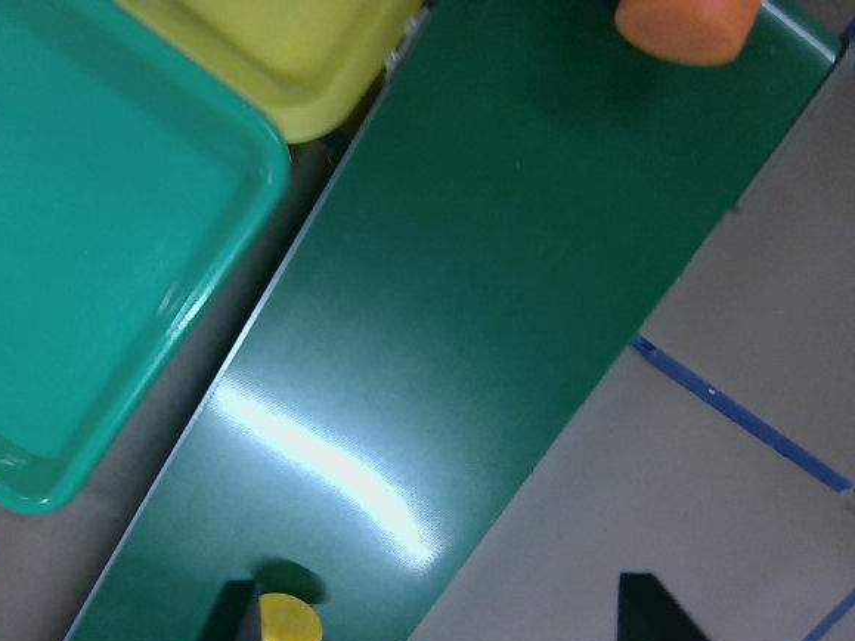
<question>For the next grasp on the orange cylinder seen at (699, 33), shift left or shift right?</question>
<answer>right</answer>
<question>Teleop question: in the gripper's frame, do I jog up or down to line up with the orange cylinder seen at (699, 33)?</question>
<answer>up</answer>
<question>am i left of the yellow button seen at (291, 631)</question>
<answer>nope</answer>
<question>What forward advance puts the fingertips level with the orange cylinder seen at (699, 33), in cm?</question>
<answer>7.9 cm</answer>
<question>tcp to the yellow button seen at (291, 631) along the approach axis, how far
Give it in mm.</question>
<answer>157 mm</answer>
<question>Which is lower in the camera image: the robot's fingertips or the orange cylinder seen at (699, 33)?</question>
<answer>the robot's fingertips</answer>
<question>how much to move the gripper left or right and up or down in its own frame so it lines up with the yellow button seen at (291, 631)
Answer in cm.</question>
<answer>left 5.7 cm and down 9.2 cm</answer>
